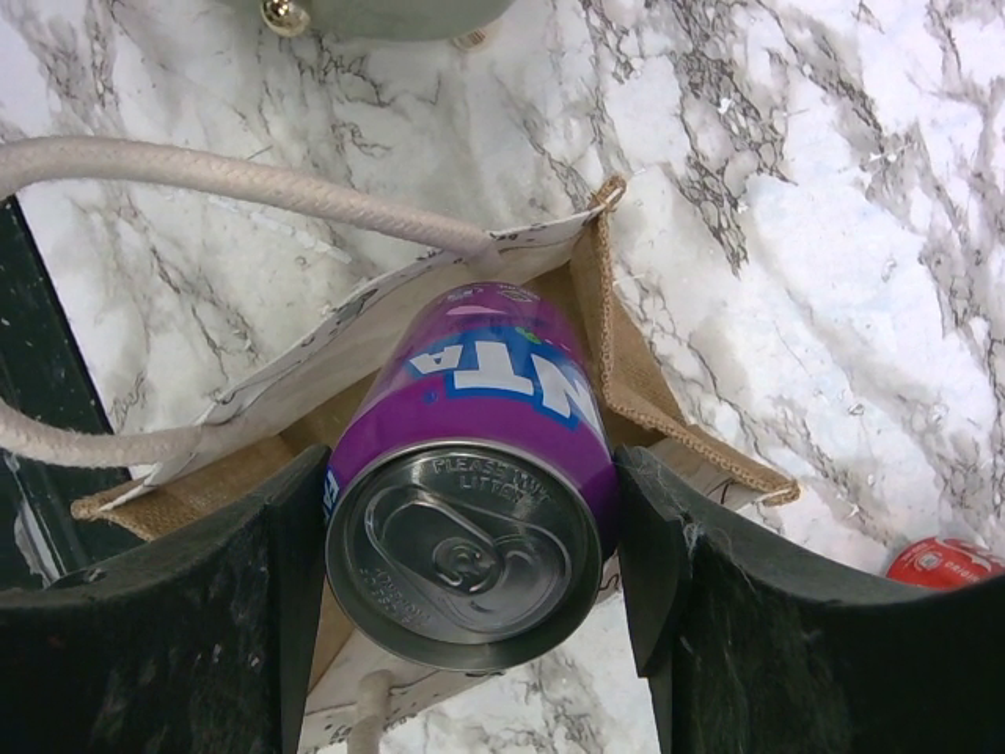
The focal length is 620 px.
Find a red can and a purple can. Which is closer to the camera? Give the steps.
Red can: at (936, 564), depth ≈ 31.8 cm
Purple can: at (473, 487), depth ≈ 11.3 cm
Comparison: 11.3 < 31.8
Closer to the camera: purple can
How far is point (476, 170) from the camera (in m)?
0.34
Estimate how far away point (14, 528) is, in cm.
37.4
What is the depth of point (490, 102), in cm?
33.9
